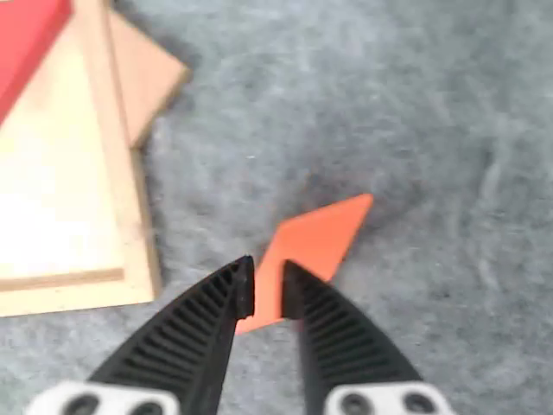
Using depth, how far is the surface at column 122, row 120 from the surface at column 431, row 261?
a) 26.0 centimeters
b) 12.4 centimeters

b

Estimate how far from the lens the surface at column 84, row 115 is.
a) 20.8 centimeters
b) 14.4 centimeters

b

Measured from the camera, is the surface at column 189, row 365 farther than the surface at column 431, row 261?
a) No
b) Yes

a

